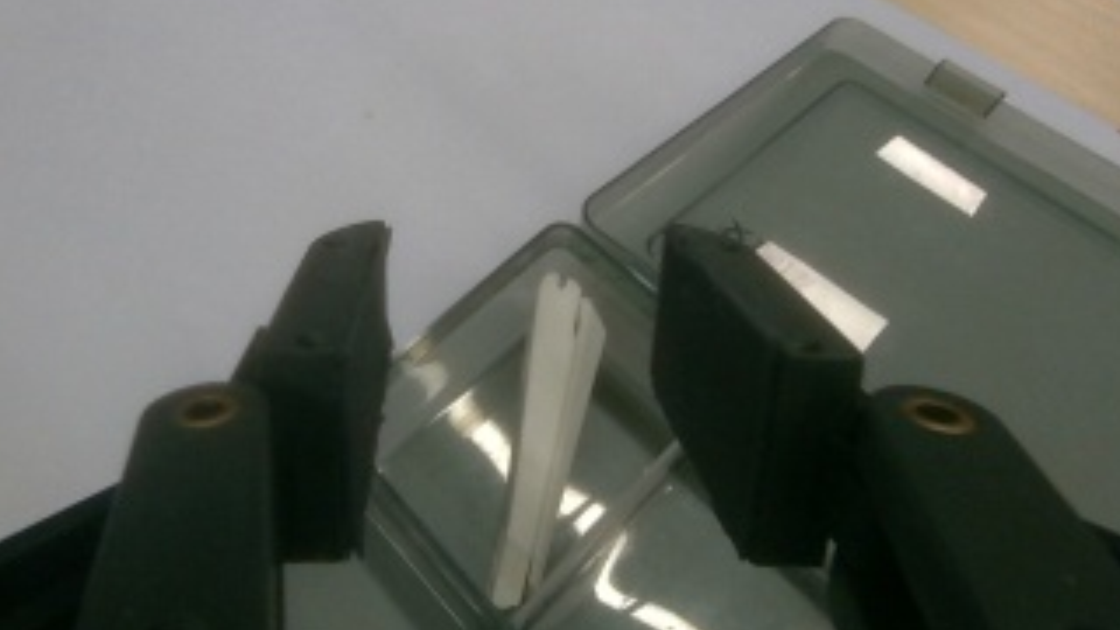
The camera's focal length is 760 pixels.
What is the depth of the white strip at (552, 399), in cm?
16.1
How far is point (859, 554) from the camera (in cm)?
6.6
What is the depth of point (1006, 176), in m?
0.214
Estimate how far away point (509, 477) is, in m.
0.172
